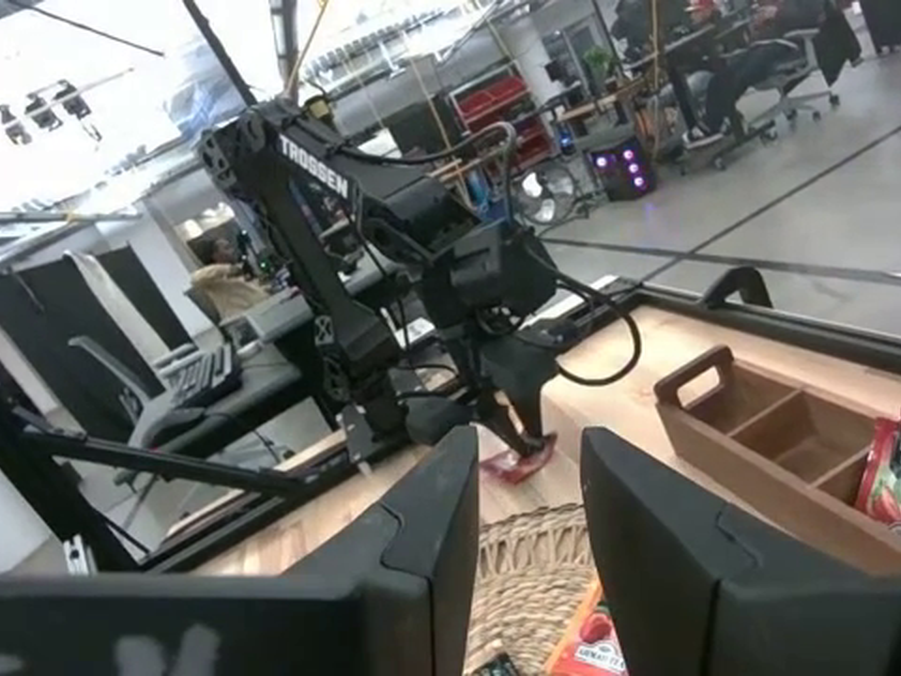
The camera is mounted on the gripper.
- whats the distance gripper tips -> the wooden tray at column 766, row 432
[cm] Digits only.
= 36.1
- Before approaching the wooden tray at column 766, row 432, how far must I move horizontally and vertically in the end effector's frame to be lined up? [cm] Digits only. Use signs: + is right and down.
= (18.9, 14.8)
